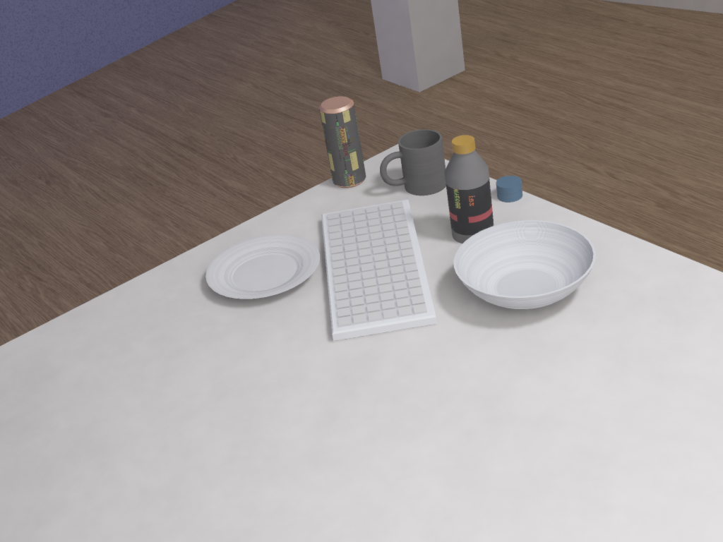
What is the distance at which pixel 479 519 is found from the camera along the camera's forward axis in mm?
1041

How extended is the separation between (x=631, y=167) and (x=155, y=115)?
1906mm

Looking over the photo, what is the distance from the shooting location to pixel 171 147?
3.930 m

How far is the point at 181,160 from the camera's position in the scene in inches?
150.62

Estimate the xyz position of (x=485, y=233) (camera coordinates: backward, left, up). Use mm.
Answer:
(-1393, -162, 49)

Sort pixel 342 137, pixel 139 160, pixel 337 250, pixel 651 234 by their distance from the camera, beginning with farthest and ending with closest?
pixel 139 160 → pixel 651 234 → pixel 342 137 → pixel 337 250

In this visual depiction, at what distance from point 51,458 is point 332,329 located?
363 mm

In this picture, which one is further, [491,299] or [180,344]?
[180,344]

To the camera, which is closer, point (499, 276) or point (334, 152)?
point (499, 276)

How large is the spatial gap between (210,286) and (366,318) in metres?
0.245

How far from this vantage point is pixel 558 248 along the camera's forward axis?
137.8 centimetres

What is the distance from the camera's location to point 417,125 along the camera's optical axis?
3773 millimetres

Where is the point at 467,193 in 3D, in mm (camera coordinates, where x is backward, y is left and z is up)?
(-1415, -141, 104)

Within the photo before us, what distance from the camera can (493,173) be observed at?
11.163 ft

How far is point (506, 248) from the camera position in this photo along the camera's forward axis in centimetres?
139.9

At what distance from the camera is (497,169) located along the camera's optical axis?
3422mm

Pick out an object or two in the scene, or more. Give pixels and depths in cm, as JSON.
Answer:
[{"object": "plate", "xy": [263, 266], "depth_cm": 148.6}, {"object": "bottle", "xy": [467, 190], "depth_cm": 141.4}]

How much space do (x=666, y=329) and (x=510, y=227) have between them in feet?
0.840
